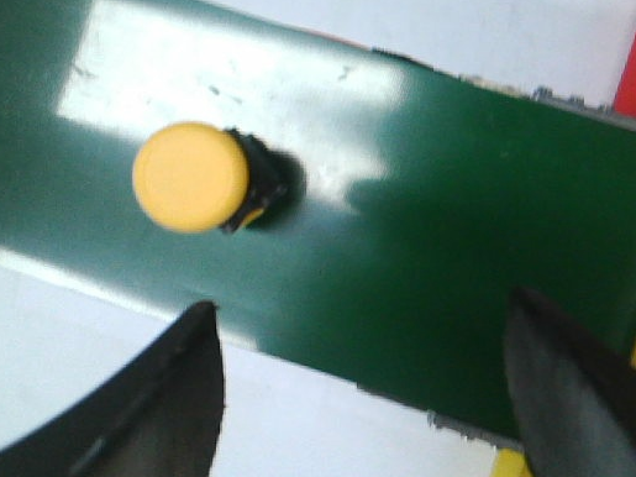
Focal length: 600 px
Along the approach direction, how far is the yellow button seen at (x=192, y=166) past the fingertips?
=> 4.2 in
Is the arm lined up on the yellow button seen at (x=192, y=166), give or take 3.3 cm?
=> no
